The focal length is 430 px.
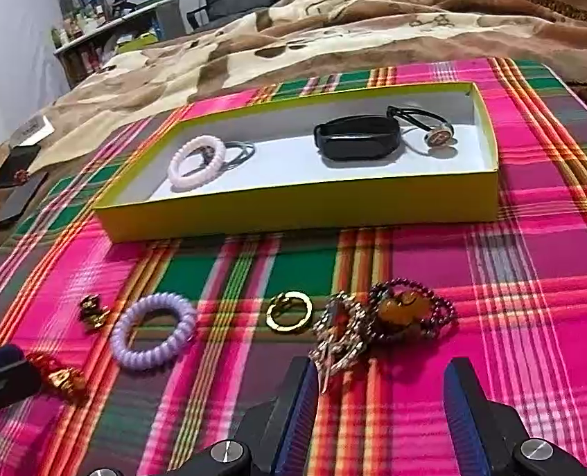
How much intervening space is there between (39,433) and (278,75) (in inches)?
28.74

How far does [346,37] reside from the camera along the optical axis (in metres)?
0.90

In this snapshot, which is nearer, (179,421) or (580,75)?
(179,421)

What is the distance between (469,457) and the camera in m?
0.08

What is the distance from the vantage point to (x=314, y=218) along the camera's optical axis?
25.3 centimetres

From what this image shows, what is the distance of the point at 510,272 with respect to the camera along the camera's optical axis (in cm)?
19.0

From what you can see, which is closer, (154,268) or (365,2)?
(154,268)

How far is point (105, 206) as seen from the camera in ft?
0.96

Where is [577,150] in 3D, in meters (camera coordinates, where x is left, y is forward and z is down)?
(-0.203, 0.257, -0.068)

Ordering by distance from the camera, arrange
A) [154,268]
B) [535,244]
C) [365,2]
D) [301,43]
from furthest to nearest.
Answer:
[365,2] > [301,43] > [154,268] > [535,244]

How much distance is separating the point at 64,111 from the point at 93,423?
107.9 centimetres

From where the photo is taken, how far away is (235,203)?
26.0 centimetres

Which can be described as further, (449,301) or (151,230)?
(151,230)

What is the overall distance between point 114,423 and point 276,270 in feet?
0.40

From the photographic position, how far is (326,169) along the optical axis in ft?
1.02

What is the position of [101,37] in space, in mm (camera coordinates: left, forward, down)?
(1271, 2301, -1259)

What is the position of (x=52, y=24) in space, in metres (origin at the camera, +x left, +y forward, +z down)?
(1.601, 2.150, -1.341)

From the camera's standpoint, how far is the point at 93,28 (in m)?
2.25

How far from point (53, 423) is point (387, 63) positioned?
0.73 m

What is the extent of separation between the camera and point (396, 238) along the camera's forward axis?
0.767 feet

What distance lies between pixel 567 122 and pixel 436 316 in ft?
0.79

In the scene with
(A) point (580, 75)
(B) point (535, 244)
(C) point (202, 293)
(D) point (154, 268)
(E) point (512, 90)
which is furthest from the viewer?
(A) point (580, 75)

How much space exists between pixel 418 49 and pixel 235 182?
0.57 m
